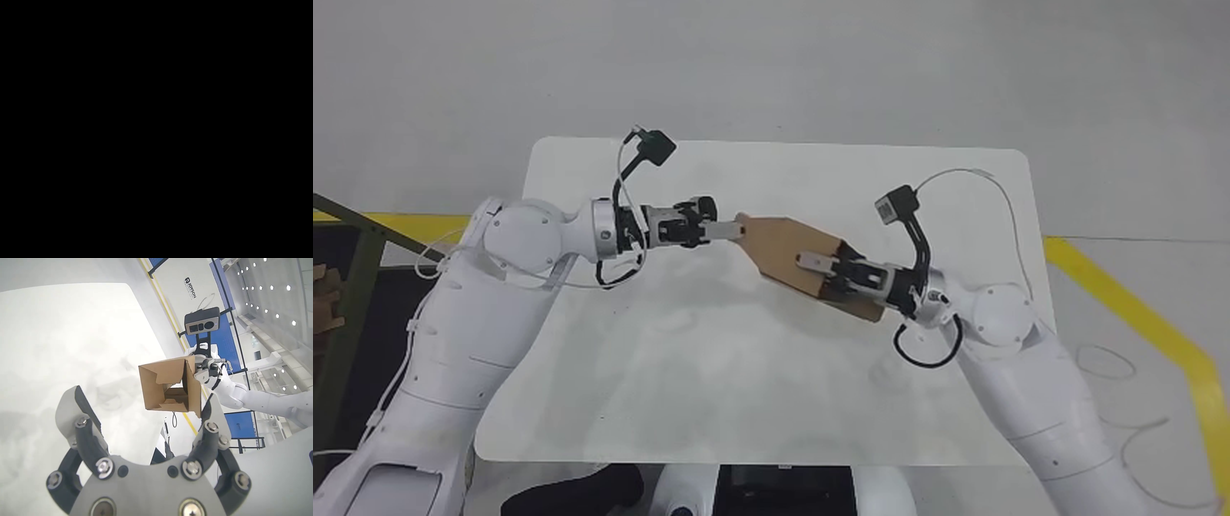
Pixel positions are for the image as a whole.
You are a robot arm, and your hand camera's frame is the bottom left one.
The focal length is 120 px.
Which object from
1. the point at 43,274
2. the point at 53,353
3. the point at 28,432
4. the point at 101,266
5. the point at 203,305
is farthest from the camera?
the point at 203,305

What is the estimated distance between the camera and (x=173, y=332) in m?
2.767

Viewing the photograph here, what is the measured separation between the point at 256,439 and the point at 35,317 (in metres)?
3.901

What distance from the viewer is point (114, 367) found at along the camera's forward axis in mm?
382

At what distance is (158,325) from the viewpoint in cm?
216.3

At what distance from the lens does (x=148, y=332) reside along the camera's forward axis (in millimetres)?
604

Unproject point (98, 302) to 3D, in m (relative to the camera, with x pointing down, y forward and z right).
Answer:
(-0.290, 0.376, -0.169)

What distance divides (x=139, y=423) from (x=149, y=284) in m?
2.927

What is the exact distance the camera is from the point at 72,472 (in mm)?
68

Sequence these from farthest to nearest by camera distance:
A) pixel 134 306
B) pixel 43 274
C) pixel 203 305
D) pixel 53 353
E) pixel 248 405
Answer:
pixel 203 305 → pixel 43 274 → pixel 134 306 → pixel 248 405 → pixel 53 353

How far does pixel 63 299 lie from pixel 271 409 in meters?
0.772

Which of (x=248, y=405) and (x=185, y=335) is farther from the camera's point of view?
(x=185, y=335)

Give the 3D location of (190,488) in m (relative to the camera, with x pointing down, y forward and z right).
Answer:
(0.045, 0.050, 0.018)

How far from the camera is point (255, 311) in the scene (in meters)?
4.468

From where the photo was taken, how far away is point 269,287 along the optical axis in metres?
3.406

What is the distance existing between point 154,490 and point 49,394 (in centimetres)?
27.7

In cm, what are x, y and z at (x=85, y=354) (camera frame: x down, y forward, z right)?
(-9.3, 31.1, -17.3)

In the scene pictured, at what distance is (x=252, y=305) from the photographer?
441.4 centimetres

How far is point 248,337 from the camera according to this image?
4.427 m

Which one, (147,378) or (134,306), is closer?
(147,378)

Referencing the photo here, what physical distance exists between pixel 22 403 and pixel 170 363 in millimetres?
268

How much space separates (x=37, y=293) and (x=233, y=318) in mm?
3112
